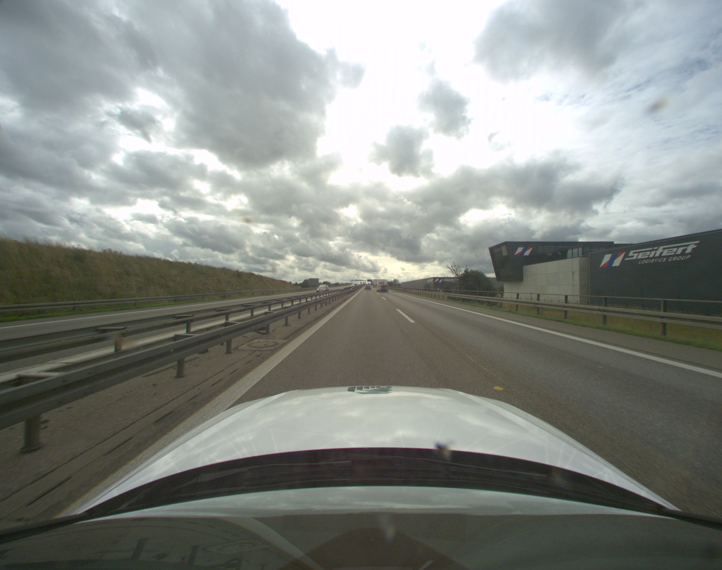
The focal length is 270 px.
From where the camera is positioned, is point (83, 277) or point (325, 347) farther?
point (83, 277)

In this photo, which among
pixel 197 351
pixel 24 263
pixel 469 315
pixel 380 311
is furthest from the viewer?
pixel 24 263

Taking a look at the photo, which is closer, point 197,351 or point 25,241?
point 197,351

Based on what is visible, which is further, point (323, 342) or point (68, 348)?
point (323, 342)

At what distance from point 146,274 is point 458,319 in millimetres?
37555

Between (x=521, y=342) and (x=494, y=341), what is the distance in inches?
23.9

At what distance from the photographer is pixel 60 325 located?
10759 mm

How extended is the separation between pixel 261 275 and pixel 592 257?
308ft

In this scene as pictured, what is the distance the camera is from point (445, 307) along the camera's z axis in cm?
1823

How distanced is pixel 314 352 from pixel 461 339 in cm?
405

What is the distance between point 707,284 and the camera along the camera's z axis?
4872cm

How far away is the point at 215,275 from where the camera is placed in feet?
165

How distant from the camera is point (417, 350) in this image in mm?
6111

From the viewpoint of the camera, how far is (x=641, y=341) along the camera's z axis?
706 centimetres

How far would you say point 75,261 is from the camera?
1036 inches

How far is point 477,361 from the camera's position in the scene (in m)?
5.21

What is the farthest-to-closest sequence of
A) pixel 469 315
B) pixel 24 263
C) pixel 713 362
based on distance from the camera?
pixel 24 263 > pixel 469 315 > pixel 713 362

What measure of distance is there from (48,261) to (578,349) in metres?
37.3

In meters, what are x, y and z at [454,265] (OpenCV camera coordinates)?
(11.19, -2.17, 34.15)

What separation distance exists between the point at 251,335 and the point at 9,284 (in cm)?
2405

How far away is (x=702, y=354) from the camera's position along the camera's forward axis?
5767 mm

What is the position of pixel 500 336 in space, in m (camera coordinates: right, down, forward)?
(3.89, 1.51, 7.84)

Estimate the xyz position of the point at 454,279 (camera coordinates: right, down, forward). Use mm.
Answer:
(11733, -548, 35895)
